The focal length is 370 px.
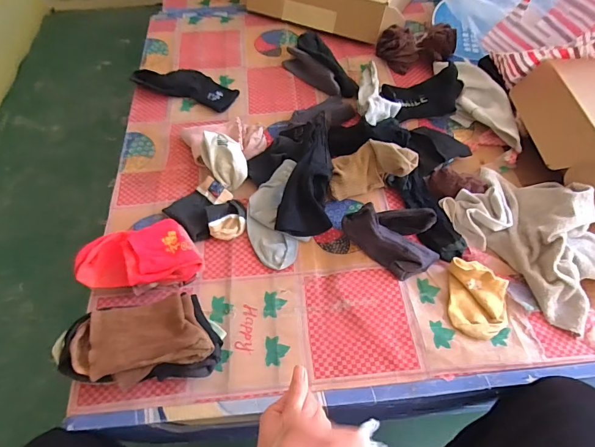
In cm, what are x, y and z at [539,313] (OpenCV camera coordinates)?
(35.8, 13.3, 55.5)

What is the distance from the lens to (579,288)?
546 millimetres

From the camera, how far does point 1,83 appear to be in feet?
5.616

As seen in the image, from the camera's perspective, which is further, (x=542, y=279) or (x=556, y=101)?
(x=556, y=101)

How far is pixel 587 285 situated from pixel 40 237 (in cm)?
156.3

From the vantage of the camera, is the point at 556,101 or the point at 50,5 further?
the point at 50,5

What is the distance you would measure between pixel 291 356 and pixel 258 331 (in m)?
0.060

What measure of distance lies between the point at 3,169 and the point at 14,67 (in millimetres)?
640

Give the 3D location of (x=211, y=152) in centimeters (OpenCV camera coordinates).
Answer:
(-15.1, -12.4, 65.7)

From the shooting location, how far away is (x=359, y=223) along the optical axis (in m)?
0.567

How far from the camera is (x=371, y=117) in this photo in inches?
26.64

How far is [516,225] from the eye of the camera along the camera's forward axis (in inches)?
23.79

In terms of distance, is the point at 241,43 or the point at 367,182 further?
the point at 241,43

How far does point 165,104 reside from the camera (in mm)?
809

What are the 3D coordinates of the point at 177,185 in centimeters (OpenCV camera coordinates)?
(-22.3, -7.1, 69.5)

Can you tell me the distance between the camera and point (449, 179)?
2.125ft

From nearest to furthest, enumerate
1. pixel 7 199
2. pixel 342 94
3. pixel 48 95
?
1. pixel 342 94
2. pixel 7 199
3. pixel 48 95

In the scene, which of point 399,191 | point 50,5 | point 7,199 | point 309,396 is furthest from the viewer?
point 50,5

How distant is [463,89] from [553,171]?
0.753 feet

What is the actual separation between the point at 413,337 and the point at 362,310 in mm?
80

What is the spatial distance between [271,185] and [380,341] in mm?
311

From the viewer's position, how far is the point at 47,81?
5.844 feet

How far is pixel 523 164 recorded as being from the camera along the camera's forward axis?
0.693 m
